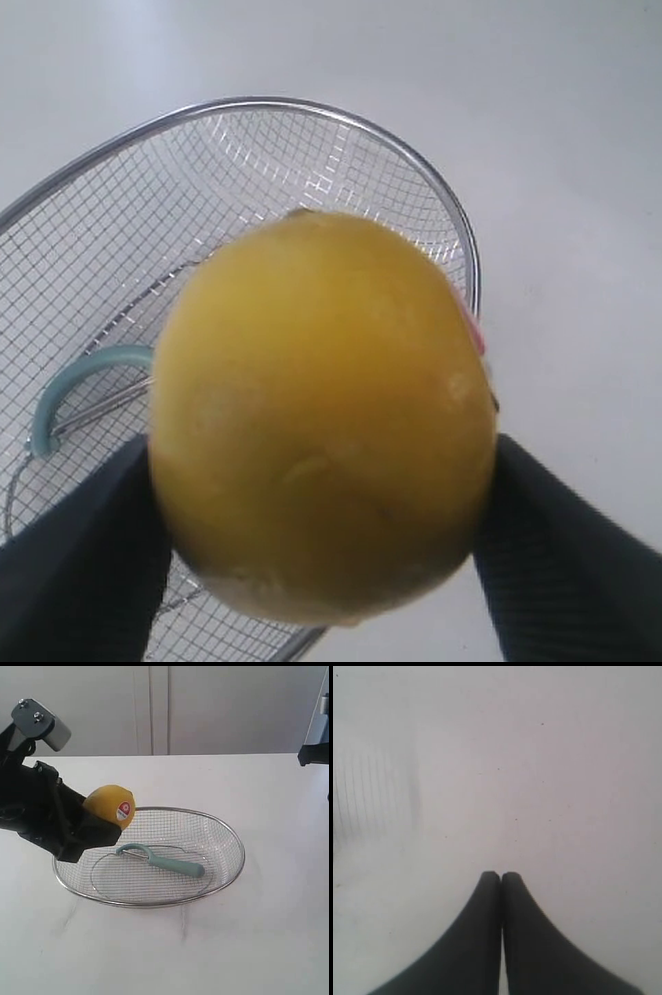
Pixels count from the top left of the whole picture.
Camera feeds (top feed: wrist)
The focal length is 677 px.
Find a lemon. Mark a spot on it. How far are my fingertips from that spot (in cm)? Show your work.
Where the fingertips would meet: pixel (320, 481), depth ~ 12.0 cm
Lemon: pixel (326, 415), depth ~ 9.0 cm
Ahead = object depth - fingertip depth = 9.0 - 12.0 = -3.0 cm
Right of the fingertips ~ 0.0 cm
Down from the fingertips ~ -1.7 cm
Total distance = sqrt(ahead**2 + right**2 + down**2) = sqrt((-3.0)**2 + 0.0**2 + (-1.7)**2) = 3.4 cm
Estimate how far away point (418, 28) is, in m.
0.473
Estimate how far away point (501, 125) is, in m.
0.434
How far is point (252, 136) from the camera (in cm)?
35.7
